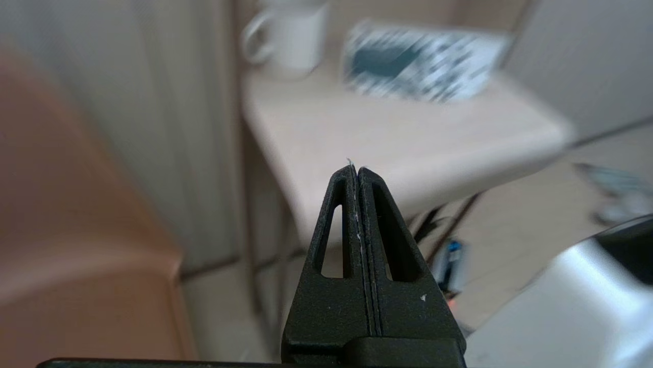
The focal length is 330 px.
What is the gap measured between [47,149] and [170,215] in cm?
39.6

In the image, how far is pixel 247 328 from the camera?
1041 mm

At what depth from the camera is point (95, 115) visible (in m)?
0.57

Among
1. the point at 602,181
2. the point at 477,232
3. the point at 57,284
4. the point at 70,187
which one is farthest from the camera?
the point at 602,181

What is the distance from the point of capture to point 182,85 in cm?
60.0

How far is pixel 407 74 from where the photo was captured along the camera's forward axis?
0.50 metres

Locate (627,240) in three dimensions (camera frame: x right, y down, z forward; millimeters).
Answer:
(233, 39, 255)

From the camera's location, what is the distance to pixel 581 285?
0.842 ft

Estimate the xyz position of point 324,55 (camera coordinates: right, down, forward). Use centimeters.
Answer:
(-0.5, -23.7, 57.9)

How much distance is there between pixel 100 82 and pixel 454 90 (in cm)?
57.2

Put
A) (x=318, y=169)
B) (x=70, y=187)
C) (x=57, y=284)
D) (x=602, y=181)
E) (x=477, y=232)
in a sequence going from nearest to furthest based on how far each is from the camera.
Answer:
(x=318, y=169) → (x=70, y=187) → (x=57, y=284) → (x=477, y=232) → (x=602, y=181)

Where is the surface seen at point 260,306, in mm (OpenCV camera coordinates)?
(-218, 378, 1086)

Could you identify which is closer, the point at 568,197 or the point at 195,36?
the point at 195,36

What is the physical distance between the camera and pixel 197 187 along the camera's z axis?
80.3 cm

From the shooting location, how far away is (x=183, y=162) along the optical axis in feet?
2.40

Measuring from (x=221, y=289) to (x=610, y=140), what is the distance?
2.39 m

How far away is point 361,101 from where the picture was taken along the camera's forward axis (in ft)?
1.67

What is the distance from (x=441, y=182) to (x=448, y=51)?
0.20 m

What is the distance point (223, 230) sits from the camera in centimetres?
97.6

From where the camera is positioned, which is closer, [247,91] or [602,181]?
[247,91]

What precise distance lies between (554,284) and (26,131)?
0.62 m

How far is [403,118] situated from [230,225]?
0.66 meters

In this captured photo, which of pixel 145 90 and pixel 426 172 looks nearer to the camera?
pixel 426 172
